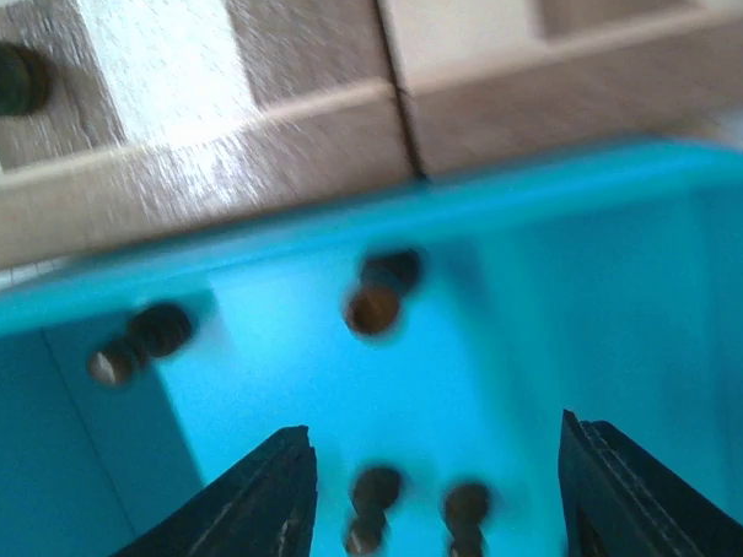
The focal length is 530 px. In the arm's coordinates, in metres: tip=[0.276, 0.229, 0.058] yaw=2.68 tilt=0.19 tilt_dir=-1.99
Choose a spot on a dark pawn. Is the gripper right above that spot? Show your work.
Dark pawn: at (0, 71)
Where the gripper would land: (452, 343)
Gap right in the image ≈ -0.086 m
Gap up in the image ≈ 0.070 m
Image right, in the arm's axes = (cos(yaw), sin(yaw)) = (cos(2.68), sin(2.68)) = (-0.895, 0.445)
Image up, in the arm's axes = (-sin(yaw), cos(yaw)) = (-0.445, -0.895)
Move = gap right * image right + gap up * image up = -0.086 * (-0.895, 0.445) + 0.070 * (-0.445, -0.895) = (0.046, -0.101) m
Goal = tip + move = (0.276, 0.229) + (0.046, -0.101) = (0.322, 0.128) m
Length of the move = sqrt(0.046^2 + (-0.101)^2) = 0.111 m
Lined up (within 0.02 m)? 0.111 >= 0.02, so no
